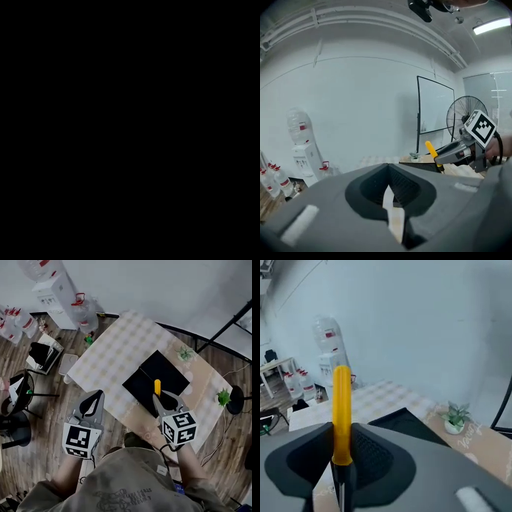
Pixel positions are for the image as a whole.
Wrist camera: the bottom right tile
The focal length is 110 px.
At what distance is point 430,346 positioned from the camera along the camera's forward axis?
91.4 cm

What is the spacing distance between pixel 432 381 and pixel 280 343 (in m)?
3.685

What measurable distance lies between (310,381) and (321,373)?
619 mm

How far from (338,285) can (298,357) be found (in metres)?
1.904

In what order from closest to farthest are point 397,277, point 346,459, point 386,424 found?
point 346,459, point 386,424, point 397,277

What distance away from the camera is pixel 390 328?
37.63 inches

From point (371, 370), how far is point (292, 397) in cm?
177.1

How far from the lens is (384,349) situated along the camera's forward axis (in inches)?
42.94

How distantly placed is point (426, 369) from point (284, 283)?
2.804 m

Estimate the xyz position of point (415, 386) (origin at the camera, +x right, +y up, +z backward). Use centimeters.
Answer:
(29.6, -1.0, -117.1)

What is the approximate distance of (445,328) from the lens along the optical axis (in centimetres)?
79.5

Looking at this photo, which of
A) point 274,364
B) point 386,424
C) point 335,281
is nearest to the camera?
point 386,424

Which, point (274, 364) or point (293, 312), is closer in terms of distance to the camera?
point (293, 312)

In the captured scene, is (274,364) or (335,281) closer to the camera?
(335,281)

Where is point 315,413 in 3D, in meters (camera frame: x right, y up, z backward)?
(-0.305, -0.135, -0.434)

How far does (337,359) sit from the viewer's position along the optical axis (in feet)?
4.045

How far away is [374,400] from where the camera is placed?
52.8 cm

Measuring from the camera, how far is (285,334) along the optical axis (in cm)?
172.8

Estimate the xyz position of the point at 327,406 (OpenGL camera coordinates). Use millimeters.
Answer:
(-270, -107, -483)

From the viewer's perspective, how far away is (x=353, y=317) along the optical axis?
1014mm

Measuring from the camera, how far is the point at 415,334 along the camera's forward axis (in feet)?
2.982

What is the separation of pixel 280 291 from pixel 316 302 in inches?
58.31

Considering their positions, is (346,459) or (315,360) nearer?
(346,459)
